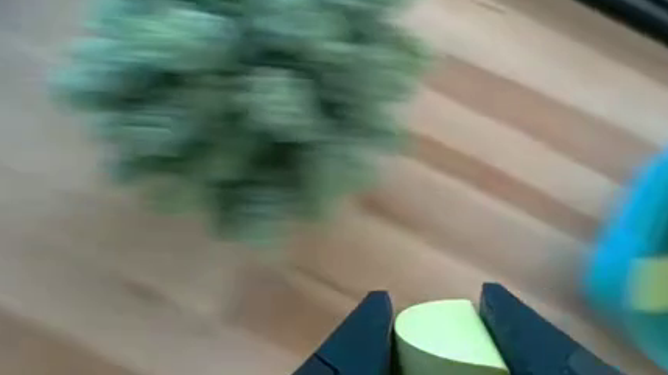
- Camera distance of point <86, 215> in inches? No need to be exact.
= 12
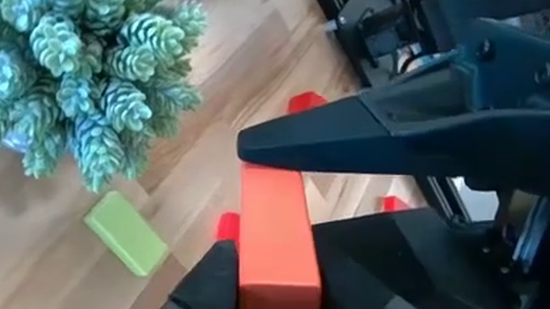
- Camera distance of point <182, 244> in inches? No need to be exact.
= 15
